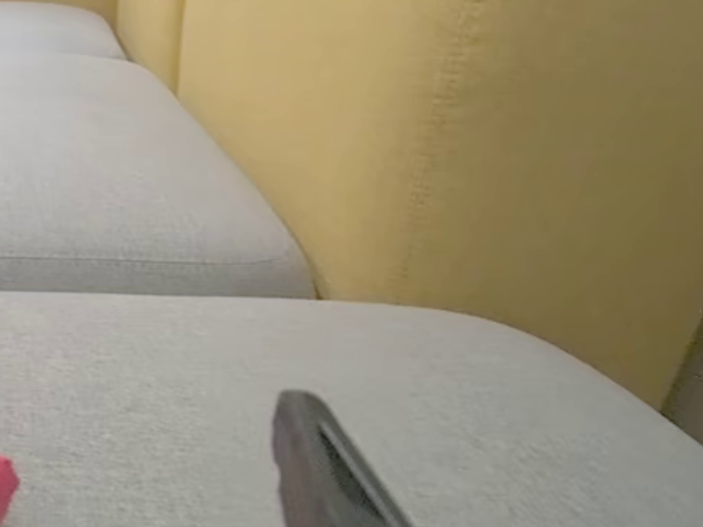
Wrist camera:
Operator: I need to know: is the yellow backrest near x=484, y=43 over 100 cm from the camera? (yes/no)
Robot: no
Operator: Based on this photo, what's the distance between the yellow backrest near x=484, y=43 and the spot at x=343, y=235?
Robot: 18.8 cm
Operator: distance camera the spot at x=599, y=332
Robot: 73.4 cm
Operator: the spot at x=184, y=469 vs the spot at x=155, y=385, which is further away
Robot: the spot at x=155, y=385
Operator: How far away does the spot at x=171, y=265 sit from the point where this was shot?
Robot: 63.6 cm
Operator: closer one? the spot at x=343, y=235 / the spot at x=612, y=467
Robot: the spot at x=612, y=467
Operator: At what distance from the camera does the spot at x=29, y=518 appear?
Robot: 24.4 cm
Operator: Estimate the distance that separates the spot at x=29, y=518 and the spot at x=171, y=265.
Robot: 40.4 cm
